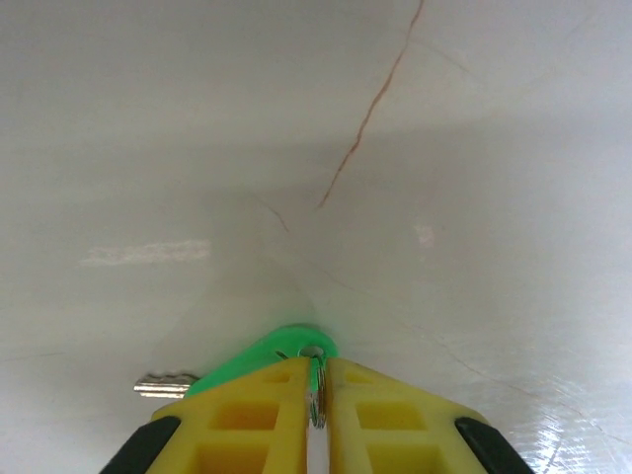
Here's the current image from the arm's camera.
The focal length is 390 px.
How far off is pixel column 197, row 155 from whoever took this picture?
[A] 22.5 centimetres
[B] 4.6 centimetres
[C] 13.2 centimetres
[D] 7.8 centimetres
[D] 7.8 centimetres
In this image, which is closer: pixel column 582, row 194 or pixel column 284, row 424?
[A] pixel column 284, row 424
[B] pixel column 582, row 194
[A] pixel column 284, row 424
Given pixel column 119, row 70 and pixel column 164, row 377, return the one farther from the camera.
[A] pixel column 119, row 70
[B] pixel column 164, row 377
[B] pixel column 164, row 377
